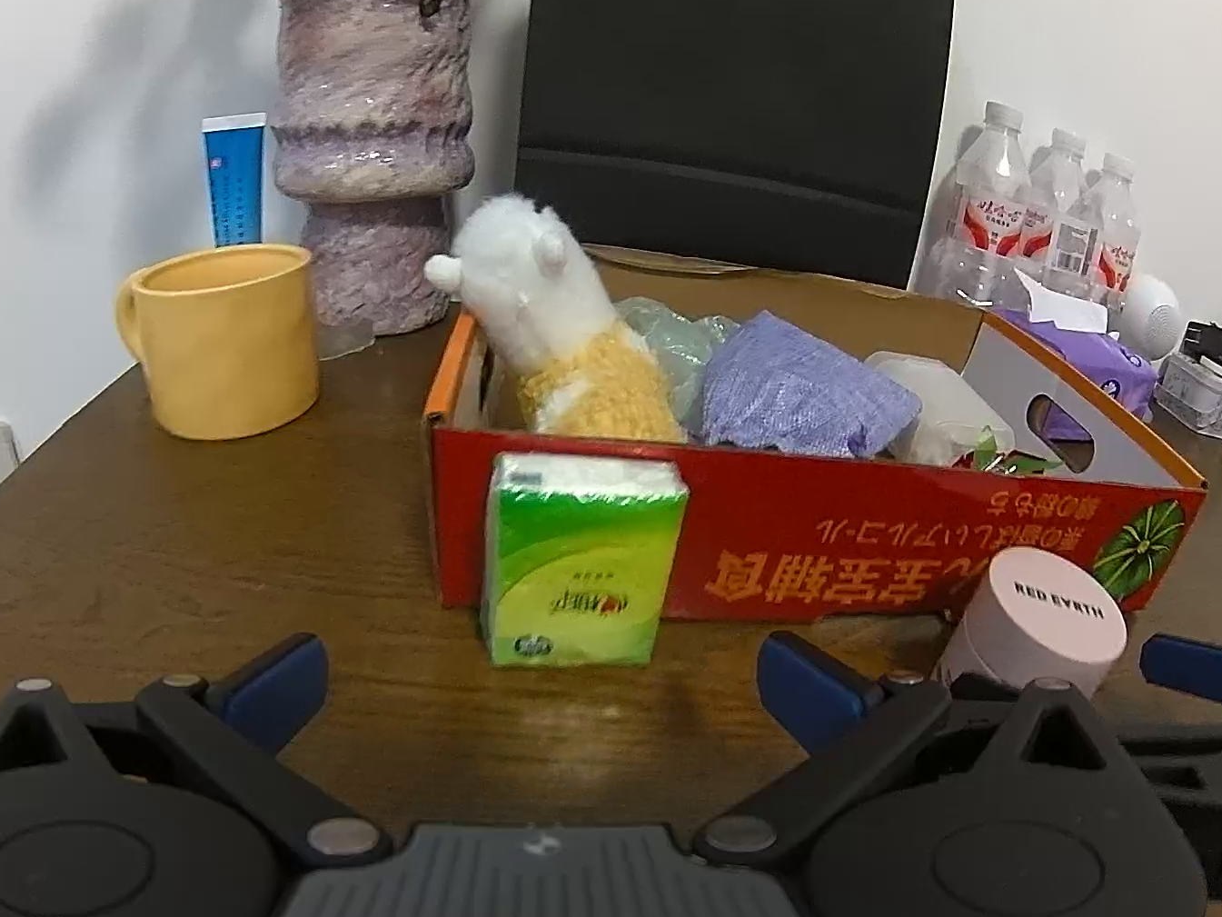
1. With the photo rotated by one half turn, is the yellow mug to the left or right of the white-and-yellow plush toy?
A) left
B) right
B
2. If someone said the green tissue pack is to the right of the pink jar in this photo, would they be right?
A) yes
B) no
B
3. Scanning the photo from top to bottom, do you reach the green tissue pack after the white-and-yellow plush toy?
A) yes
B) no
A
4. Would pushing the pink jar to the right, as seen from the camera, move it toward the green tissue pack?
A) no
B) yes
A
5. To move the purple cloth at (798, 391) toward the frame edge it is already nearest, should the wrist yaw right or left?
A) left
B) right
A
6. Which of the purple vase or the pink jar leaves more empty space between itself and the top of the image?
A) the purple vase
B) the pink jar
B
